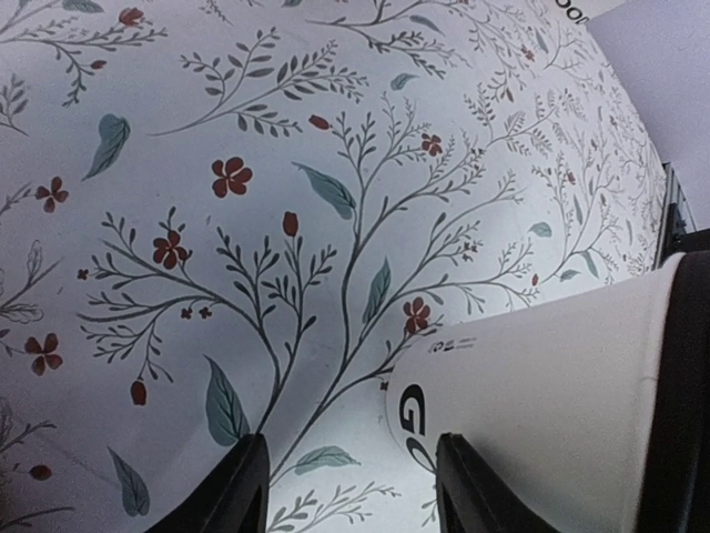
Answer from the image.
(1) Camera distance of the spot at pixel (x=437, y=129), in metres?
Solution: 0.191m
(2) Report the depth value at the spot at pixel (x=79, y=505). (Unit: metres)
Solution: 0.087m
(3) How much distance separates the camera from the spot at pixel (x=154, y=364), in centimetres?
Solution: 11.1cm
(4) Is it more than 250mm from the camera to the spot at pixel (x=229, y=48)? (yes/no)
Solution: no
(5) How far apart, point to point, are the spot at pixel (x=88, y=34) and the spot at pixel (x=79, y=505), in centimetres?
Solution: 18.3cm
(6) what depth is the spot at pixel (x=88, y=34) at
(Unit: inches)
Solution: 4.5in
